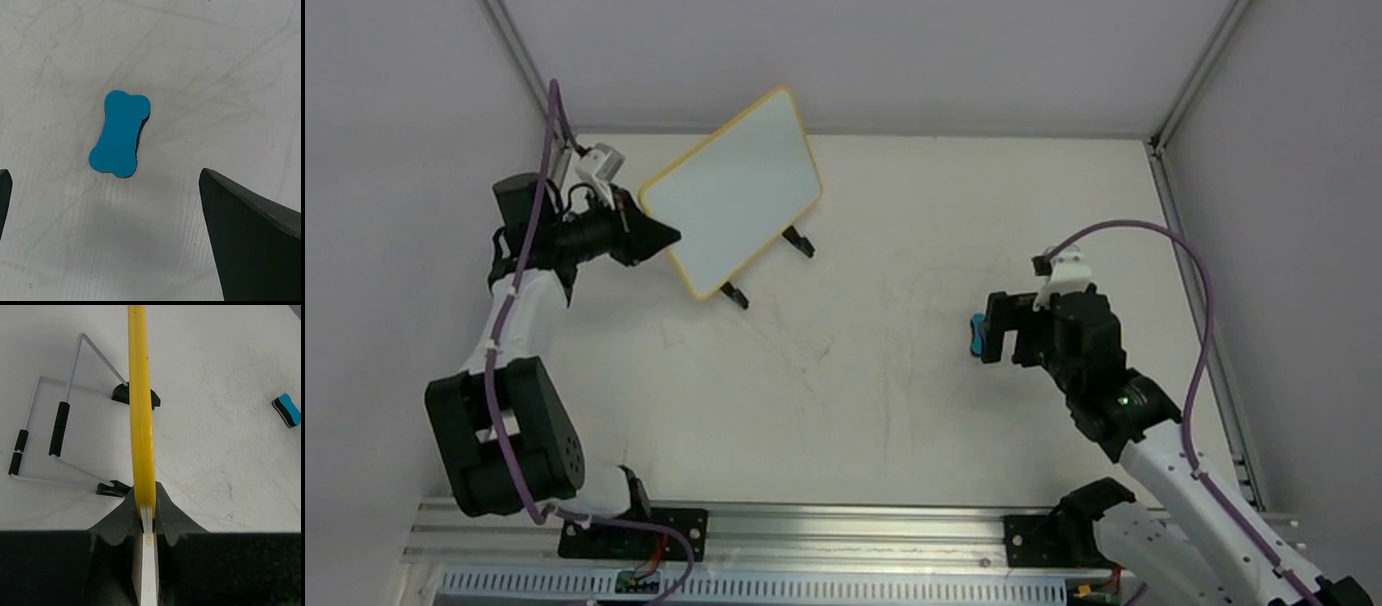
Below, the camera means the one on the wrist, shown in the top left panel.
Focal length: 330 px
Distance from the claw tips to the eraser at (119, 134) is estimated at 0.13 m.
